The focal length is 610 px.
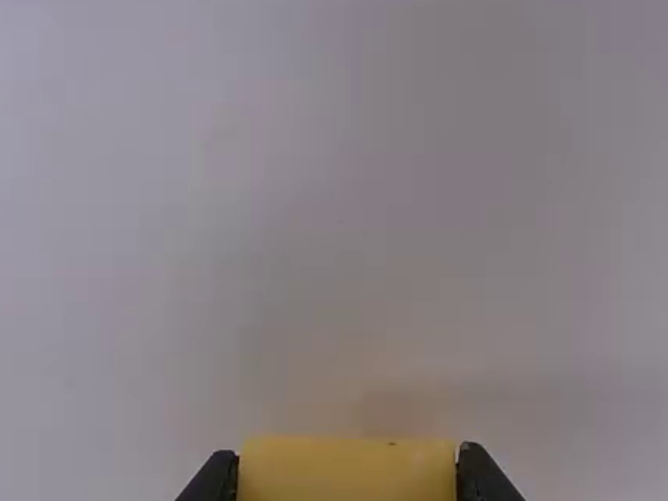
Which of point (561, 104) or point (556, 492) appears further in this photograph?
point (556, 492)

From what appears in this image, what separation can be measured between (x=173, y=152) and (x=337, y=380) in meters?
0.051

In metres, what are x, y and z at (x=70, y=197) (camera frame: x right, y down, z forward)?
(-0.047, -0.009, 0.108)

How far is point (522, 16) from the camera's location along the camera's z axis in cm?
9.3

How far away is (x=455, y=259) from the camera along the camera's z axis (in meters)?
0.106

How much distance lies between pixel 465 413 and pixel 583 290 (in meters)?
0.032

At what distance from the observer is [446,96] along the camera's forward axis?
0.321ft

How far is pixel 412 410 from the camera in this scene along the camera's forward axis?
0.379 feet

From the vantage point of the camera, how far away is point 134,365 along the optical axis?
117mm

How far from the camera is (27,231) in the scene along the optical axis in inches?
4.35

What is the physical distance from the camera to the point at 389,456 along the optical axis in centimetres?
8.8

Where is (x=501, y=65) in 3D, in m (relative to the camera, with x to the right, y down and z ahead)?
(0.026, -0.029, 0.096)

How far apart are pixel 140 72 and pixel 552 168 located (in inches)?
2.73

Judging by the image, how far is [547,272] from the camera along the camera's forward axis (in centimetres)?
10.5

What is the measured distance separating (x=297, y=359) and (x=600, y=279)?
0.184 ft

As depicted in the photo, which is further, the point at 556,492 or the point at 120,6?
the point at 556,492

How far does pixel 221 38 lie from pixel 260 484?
0.225ft

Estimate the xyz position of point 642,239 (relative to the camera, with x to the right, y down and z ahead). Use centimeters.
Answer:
(5.2, -0.2, 10.2)

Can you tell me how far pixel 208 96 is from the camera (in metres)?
0.101

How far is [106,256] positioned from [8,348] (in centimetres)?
2.9
